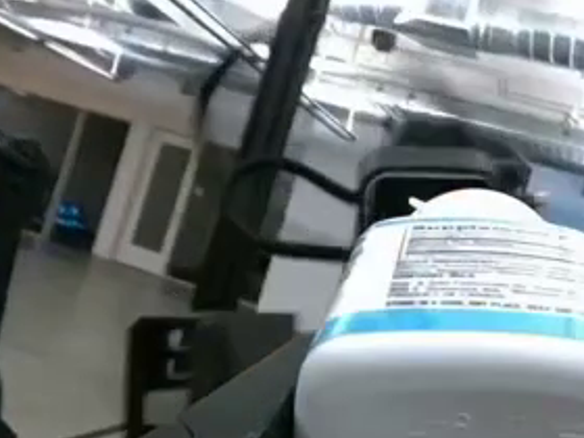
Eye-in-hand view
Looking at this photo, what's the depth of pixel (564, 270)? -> 85 millimetres
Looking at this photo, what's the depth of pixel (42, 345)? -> 4485 millimetres
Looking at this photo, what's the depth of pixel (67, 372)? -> 4163 millimetres
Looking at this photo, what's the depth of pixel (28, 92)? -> 5596 millimetres
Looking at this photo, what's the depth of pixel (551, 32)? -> 3400 millimetres
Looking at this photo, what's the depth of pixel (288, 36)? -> 664 millimetres
